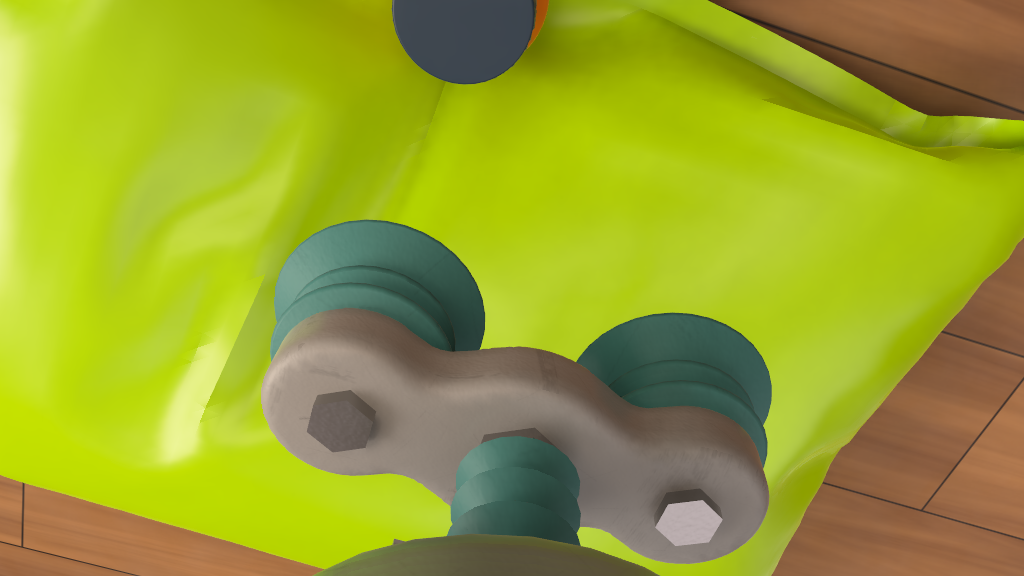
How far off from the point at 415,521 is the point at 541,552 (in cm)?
34.3

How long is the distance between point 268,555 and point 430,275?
20.13 inches

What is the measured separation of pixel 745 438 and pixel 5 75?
1.071ft

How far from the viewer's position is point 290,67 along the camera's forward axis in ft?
1.146

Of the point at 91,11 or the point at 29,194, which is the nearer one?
the point at 91,11

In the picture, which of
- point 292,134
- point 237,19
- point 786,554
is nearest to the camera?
point 237,19

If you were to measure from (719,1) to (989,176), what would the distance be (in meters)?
0.138

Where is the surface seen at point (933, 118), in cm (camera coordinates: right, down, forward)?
(18.7, -7.5, 37.2)

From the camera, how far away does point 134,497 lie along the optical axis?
0.407 metres

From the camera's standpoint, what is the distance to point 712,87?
0.362 meters

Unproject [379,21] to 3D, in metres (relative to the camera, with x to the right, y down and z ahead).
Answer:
(-0.058, -0.118, 0.371)

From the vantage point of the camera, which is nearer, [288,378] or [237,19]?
[288,378]

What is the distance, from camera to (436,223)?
37.5 centimetres

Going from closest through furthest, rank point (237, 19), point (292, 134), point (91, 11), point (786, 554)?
point (91, 11)
point (237, 19)
point (292, 134)
point (786, 554)

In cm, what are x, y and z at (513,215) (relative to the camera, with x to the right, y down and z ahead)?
(0.1, -3.2, 37.2)

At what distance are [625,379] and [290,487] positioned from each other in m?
0.297

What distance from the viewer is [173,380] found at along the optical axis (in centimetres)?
38.1

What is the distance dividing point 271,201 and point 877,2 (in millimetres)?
283

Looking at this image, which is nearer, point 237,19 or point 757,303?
point 237,19

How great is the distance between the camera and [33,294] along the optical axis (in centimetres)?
35.8

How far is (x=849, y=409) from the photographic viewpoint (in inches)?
15.15

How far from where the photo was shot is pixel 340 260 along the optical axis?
0.122 m

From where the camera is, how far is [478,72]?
0.306 m
